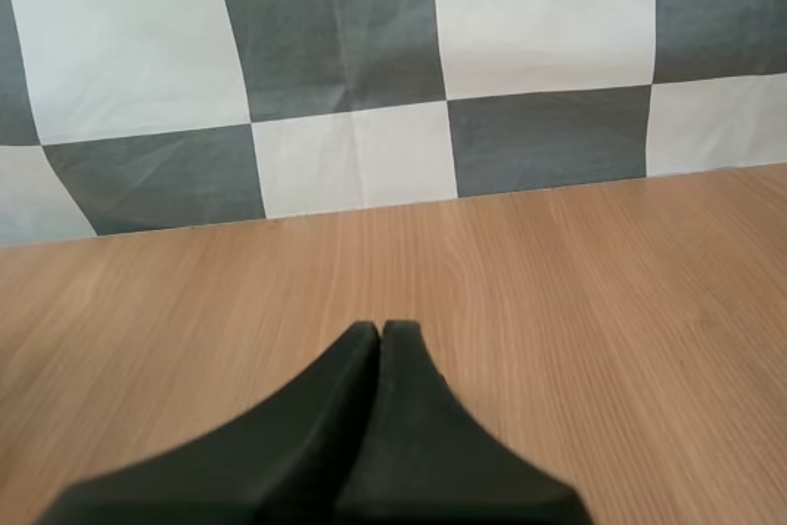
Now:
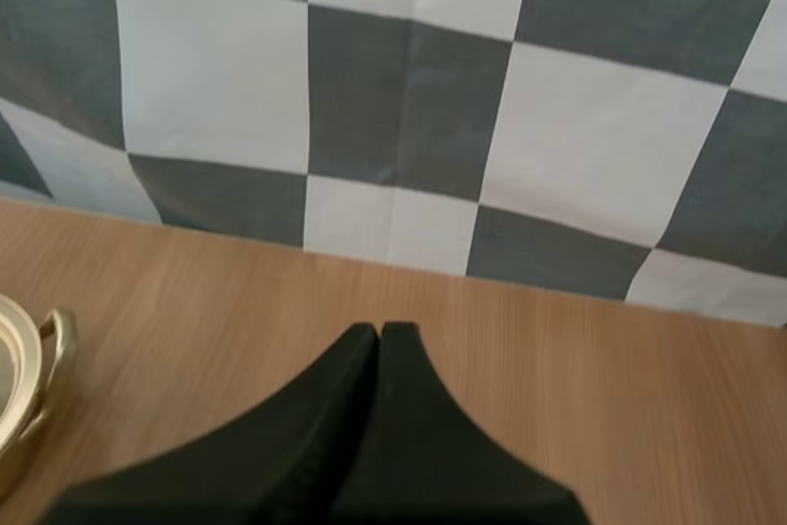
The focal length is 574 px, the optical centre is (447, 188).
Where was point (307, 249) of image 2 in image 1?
[270, 218]
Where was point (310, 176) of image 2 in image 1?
[254, 124]
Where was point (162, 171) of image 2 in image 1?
[86, 161]
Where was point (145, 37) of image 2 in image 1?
[41, 3]
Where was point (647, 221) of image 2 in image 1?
[632, 49]
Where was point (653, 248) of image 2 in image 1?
[652, 85]
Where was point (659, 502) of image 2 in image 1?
[779, 328]
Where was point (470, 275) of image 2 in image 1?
[464, 194]
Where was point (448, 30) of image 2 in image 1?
out of view
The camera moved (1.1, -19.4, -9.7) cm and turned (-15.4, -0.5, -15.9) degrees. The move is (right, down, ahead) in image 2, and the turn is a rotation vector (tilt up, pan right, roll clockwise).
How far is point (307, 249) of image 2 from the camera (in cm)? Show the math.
Same point in image 1: (270, 218)
Lens distortion: small
Without the rotation = (270, 218) rotated by (15.4, 0.5, 15.9) degrees = (290, 13)
Disparity in y = 13 − 249 = -236 px
Pixels from centre = 13 − 188 = -175 px
Depth = (focal length × move down − pixels from centre × move ahead) / disparity = (574 × (-19.4) − (-175) × (-9.7)) / (-236) = (-11135.6 − 1697.5) / (-236) = -12833.1 / (-236) = 54.4 cm
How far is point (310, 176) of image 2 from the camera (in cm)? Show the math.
Same point in image 1: (254, 124)
Lens distortion: small
Without the rotation = (254, 124) rotated by (15.4, 0.5, 15.9) degrees = (293, -95)
Disparity in y = -95 − 176 = -271 px
Pixels from centre = -95 − 188 = -283 px
Depth = (focal length × move down − pixels from centre × move ahead) / disparity = (574 × (-19.4) − (-283) × (-9.7)) / (-271) = (-11135.6 − 2745.1) / (-271) = -13880.7 / (-271) = 51.2 cm
